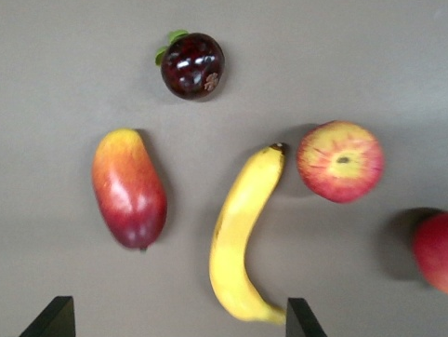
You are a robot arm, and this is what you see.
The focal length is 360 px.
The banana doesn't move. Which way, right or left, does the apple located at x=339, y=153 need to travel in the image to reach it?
left
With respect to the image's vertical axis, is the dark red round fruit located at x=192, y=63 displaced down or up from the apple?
up
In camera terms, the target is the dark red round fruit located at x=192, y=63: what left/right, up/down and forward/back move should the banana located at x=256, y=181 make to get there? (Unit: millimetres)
left by 60; up by 104; back by 24
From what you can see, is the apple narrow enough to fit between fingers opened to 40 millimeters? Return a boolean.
false
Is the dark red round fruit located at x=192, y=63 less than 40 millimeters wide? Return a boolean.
false
